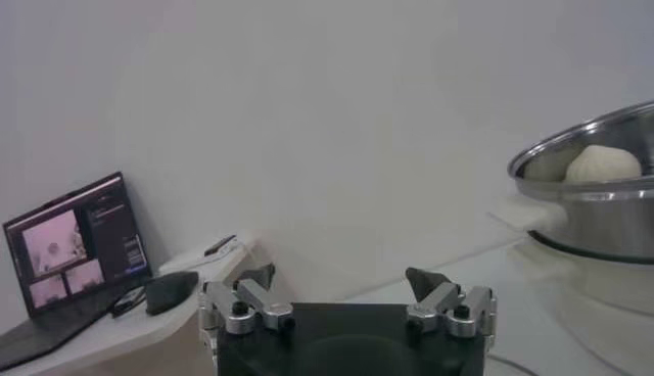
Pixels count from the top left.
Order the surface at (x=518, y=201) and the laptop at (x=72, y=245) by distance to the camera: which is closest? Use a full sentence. The nearer to the camera, of the surface at (x=518, y=201) and the laptop at (x=72, y=245), is the surface at (x=518, y=201).
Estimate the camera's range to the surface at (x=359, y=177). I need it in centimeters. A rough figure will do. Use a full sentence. The range from the camera to the surface at (x=359, y=177) is 69 centimeters.
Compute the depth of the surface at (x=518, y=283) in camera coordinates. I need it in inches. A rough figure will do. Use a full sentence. In this image, the depth of the surface at (x=518, y=283) is roughly 22 inches.
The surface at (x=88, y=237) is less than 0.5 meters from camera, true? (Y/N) N
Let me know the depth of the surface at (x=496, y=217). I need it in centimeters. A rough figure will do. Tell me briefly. The surface at (x=496, y=217) sits 36 centimeters from the camera.
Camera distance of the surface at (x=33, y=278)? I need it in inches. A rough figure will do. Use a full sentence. From where the picture was taken, the surface at (x=33, y=278) is about 31 inches away.
